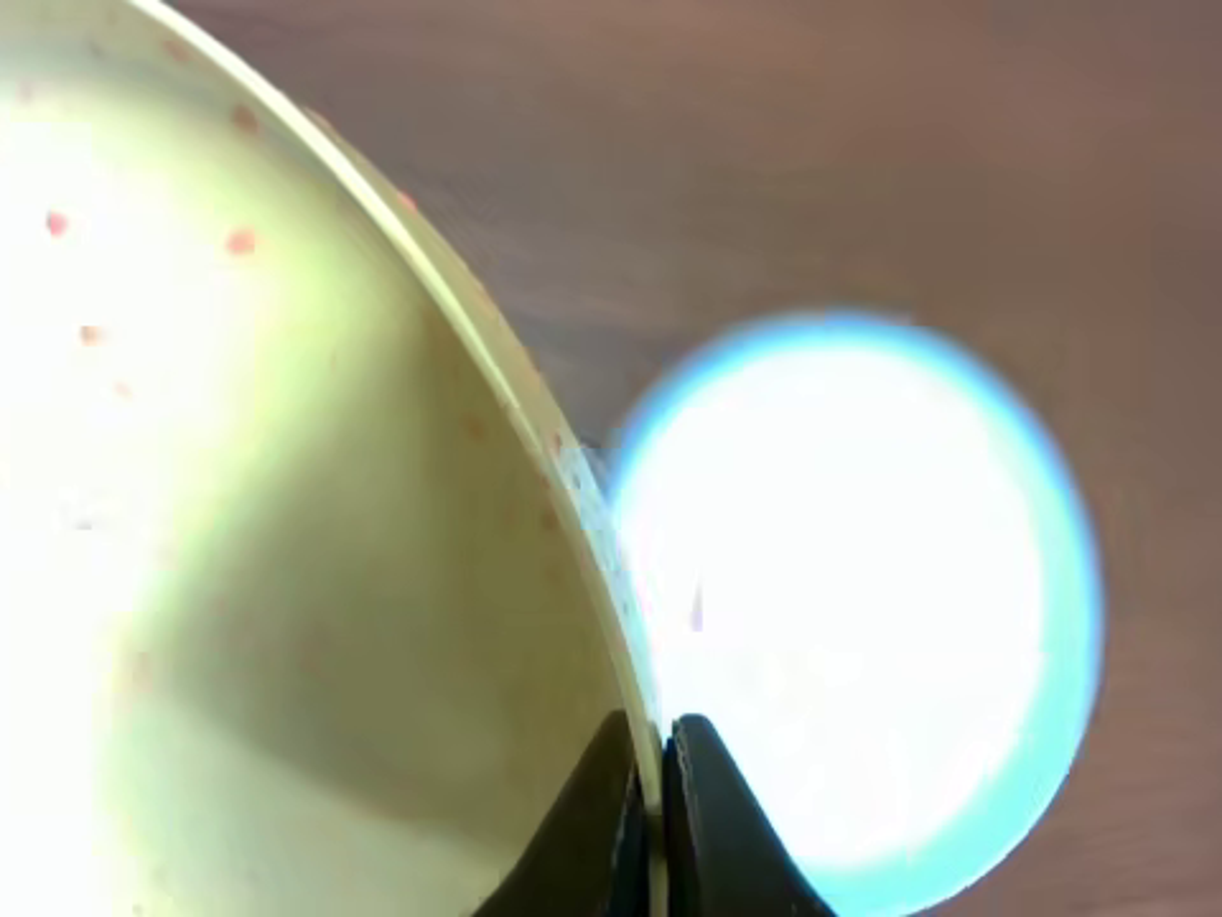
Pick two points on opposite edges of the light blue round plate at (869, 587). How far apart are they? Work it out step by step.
Actual size: about 19.5 cm
Edges: (681, 373), (1051, 800)
Size in pixels = sqrt((1051 - 681)^2 + (800 - 373)^2) = 565 px
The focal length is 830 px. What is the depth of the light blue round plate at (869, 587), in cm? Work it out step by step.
Depth = focal length * actual size / size in pixels = 830 * 19.5 / 565 = 28.6 cm
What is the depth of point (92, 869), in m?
0.126
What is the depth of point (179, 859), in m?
0.126
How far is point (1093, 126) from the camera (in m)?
0.389
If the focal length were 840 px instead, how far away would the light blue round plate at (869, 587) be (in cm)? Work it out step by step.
Depth = focal length * actual size / size in pixels = 840 * 19.5 / 565 = 29.0 cm
